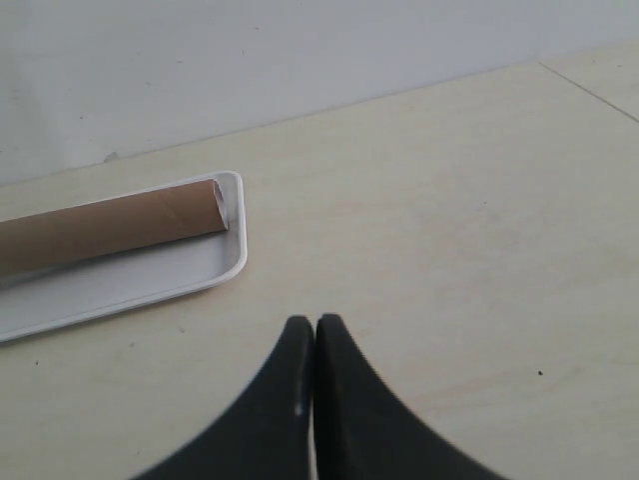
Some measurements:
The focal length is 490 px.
Along the camera's viewing axis, point [483, 140] is 22 inches out.
From point [45, 439] to point [625, 430] it is 14 inches.
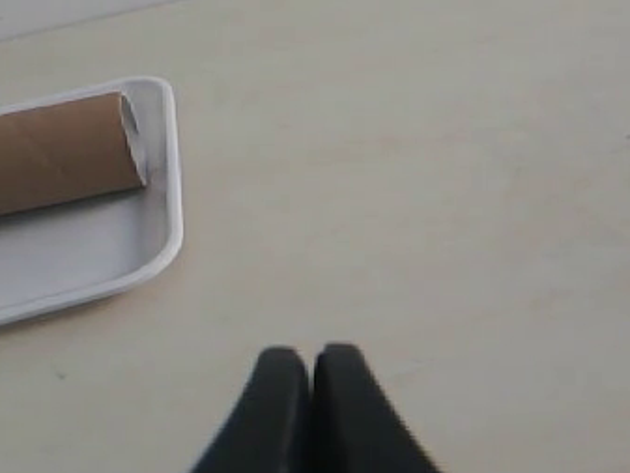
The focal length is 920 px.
Along the camera's viewing axis, point [365, 103] is 21 inches out.
From point [621, 141] to point [473, 432] it is 7 inches.
